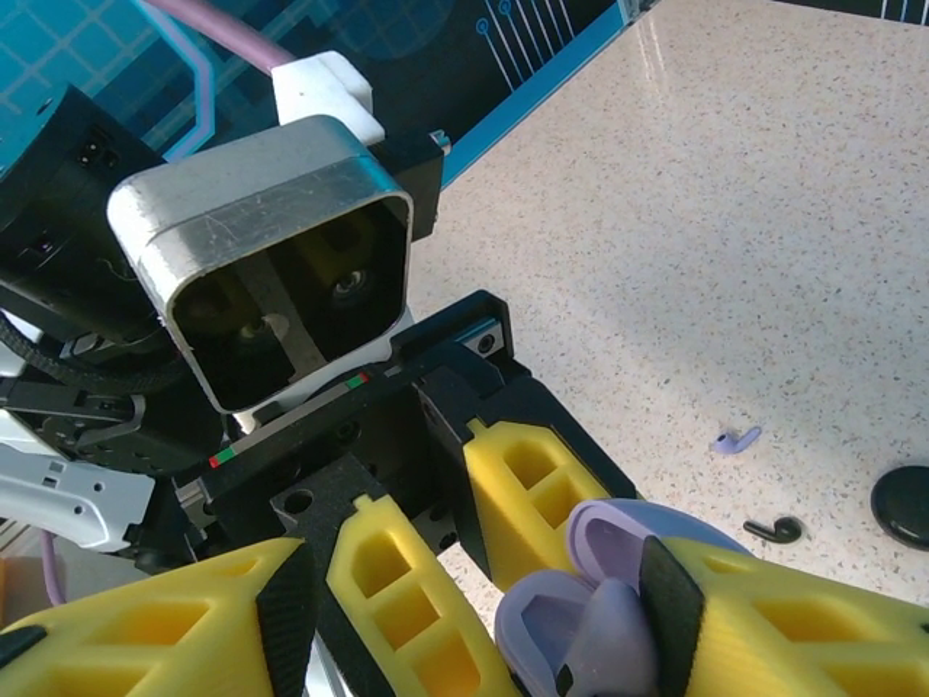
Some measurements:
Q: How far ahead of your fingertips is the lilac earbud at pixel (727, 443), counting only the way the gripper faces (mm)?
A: Estimated 262 mm.
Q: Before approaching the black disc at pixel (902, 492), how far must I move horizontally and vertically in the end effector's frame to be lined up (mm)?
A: The sideways and vertical offset from the gripper's axis to the black disc at pixel (902, 492) is 253 mm right and 146 mm down.
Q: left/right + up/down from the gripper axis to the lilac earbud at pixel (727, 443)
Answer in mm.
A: The gripper should go 181 mm right and 160 mm down.
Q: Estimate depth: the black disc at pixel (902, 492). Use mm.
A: About 329 mm.
